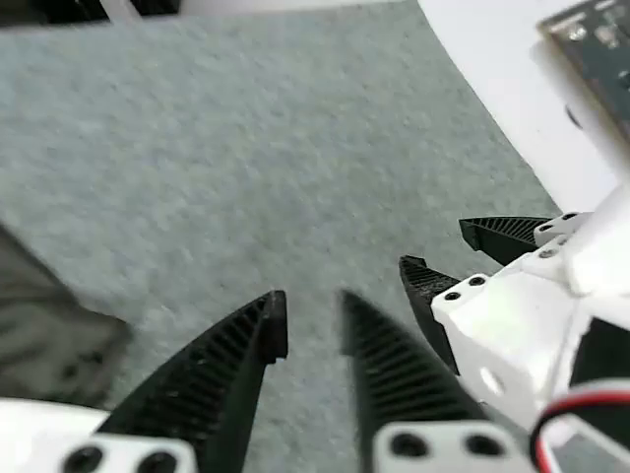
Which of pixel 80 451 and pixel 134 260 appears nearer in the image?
pixel 80 451

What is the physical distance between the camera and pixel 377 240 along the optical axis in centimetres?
42.5

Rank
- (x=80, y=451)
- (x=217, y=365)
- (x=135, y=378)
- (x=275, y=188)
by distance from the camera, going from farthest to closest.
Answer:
(x=275, y=188) → (x=135, y=378) → (x=217, y=365) → (x=80, y=451)

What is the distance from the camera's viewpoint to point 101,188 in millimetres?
374

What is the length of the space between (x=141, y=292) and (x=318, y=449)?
176mm

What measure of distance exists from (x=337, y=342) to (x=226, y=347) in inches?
10.79

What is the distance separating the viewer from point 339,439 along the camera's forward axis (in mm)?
335

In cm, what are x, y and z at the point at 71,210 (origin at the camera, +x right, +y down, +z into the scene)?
(-18.5, -1.6, 35.8)

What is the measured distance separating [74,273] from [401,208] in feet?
0.974

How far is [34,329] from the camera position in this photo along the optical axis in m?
0.300

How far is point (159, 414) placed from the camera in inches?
3.28

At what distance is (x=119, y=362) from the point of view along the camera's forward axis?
12.24 inches

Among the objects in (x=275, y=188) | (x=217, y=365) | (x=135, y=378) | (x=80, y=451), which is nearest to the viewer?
(x=80, y=451)

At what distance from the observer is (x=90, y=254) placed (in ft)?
1.135

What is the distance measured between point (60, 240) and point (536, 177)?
50.1 centimetres

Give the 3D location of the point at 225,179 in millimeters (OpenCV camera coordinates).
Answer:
(-71, -47, 412)

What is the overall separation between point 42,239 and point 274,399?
21.2 cm

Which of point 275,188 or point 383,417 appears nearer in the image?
point 383,417

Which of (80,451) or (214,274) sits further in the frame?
(214,274)

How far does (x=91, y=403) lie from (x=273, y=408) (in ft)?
0.404

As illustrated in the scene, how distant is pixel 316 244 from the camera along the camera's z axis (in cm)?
40.7

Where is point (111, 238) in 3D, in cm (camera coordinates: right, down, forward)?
(-15.2, 0.6, 35.7)

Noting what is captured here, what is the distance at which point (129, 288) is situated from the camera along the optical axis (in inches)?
13.46
